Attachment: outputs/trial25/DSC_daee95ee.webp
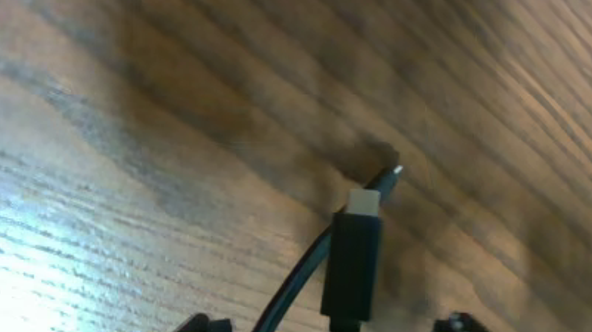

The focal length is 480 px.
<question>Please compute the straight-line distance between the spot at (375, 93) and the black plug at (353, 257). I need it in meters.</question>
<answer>0.060</answer>
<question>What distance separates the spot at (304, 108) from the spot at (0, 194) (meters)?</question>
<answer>0.077</answer>
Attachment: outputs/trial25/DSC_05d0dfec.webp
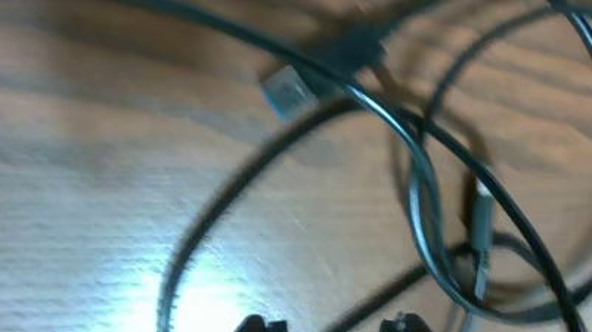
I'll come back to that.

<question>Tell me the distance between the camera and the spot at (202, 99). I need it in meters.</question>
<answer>0.147</answer>
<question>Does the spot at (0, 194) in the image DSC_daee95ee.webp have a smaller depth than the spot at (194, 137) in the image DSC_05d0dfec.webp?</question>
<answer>yes</answer>
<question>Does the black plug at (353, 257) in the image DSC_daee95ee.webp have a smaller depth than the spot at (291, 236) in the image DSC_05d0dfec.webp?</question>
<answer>yes</answer>
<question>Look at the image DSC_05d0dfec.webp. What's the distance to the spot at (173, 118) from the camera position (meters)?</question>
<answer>0.146</answer>
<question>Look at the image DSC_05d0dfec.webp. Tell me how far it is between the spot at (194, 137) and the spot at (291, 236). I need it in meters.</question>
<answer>0.047</answer>
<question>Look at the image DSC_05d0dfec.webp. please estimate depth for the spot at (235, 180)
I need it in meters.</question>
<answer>0.156</answer>
